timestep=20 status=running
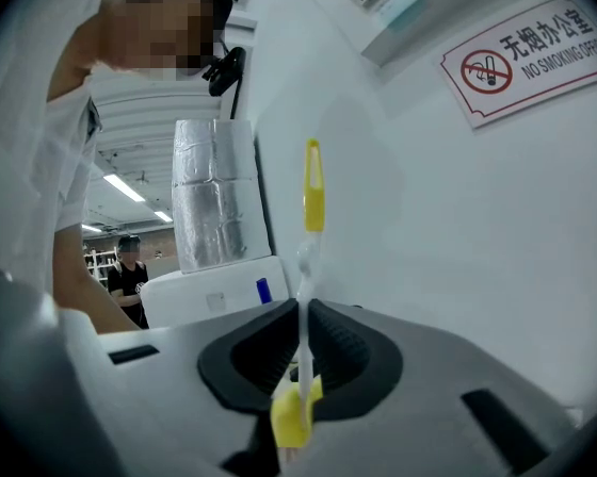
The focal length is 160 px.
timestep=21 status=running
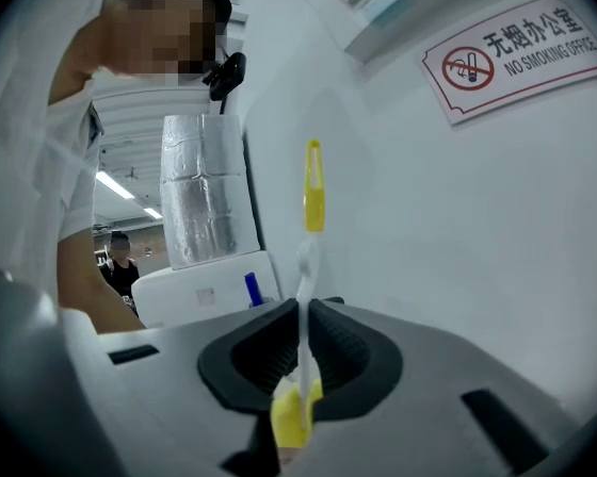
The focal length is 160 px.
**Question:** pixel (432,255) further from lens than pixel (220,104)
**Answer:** nope

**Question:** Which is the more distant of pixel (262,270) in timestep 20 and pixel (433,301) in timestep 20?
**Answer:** pixel (262,270) in timestep 20

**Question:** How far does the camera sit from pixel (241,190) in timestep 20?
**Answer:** approx. 63 centimetres

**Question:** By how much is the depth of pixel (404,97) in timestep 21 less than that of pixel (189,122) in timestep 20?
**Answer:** 40 centimetres

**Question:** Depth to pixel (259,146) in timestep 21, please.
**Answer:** approx. 56 centimetres

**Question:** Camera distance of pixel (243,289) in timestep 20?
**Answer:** approx. 53 centimetres

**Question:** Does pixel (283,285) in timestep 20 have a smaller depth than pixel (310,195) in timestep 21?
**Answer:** nope

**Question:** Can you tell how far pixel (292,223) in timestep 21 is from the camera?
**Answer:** approx. 46 centimetres

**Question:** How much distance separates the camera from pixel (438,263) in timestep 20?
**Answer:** approx. 17 centimetres

